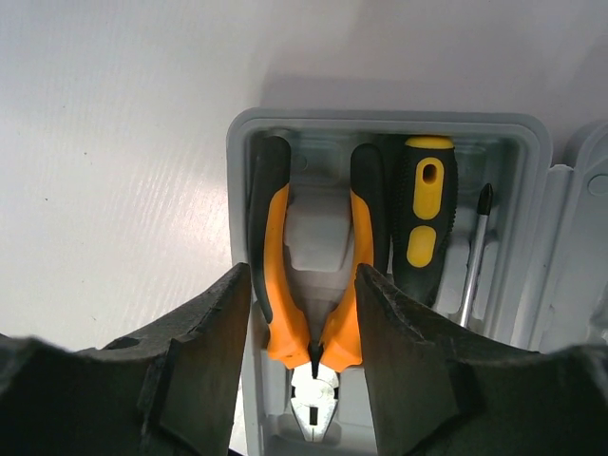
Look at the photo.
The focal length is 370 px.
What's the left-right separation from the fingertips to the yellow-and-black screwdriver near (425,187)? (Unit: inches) From here, 1.8 in right.
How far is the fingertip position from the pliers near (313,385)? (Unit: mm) Something like 71 mm.
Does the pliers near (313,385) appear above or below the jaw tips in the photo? The pliers near (313,385) appears below the jaw tips in the photo.
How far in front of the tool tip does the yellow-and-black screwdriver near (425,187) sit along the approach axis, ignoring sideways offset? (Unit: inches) Roughly 0.6 in.
